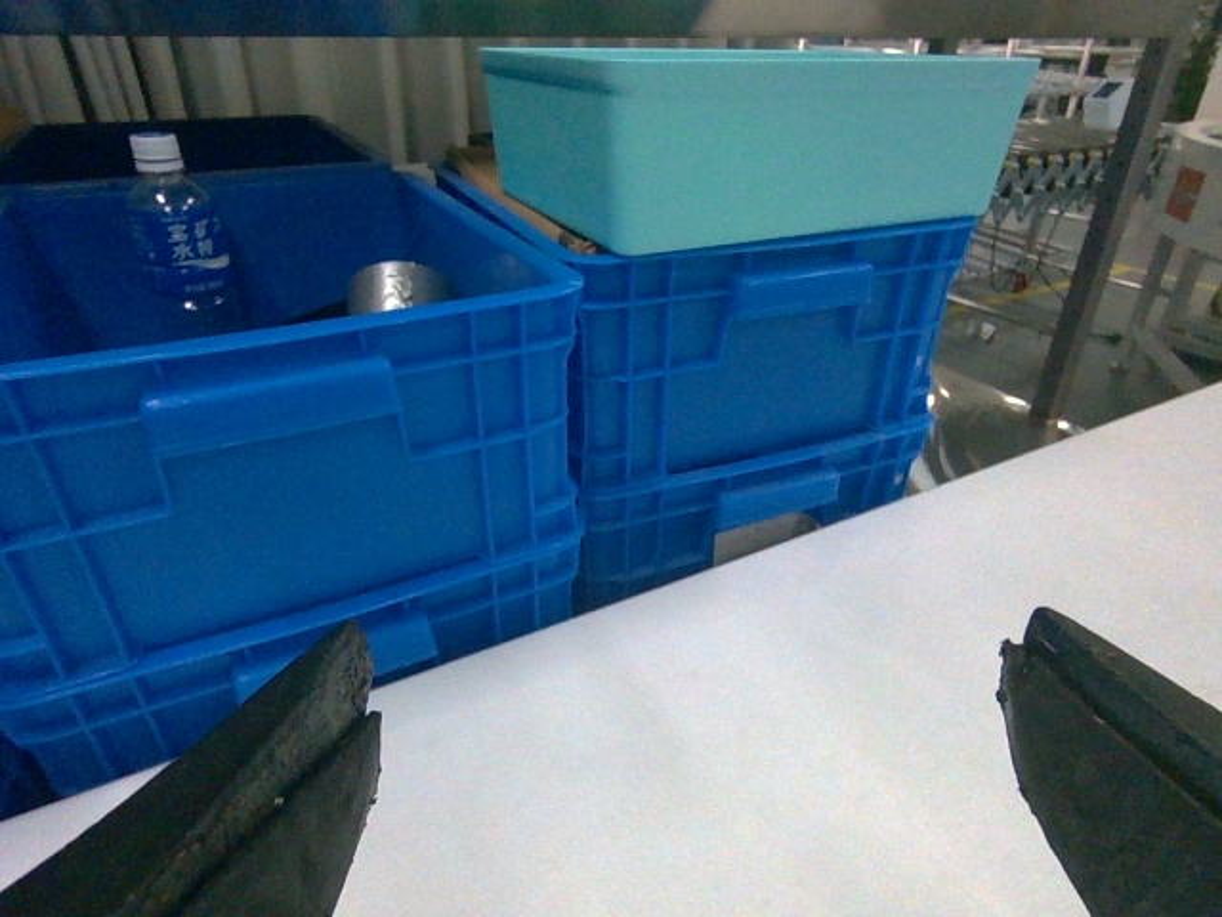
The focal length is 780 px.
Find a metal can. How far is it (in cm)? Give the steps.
Position in the image: (398, 289)
Opposite edges: (349, 291), (446, 279)
Size in pixels = √((446 − 349)² + (291 − 279)²) = 98 px
Real size ≈ 6.8 cm
Distance from the camera = focal length × real size / size in pixels = 780 × 6.8 / 98 = 54.1 cm
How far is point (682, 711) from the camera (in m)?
0.419
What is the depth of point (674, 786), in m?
0.379
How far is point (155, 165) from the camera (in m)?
0.550
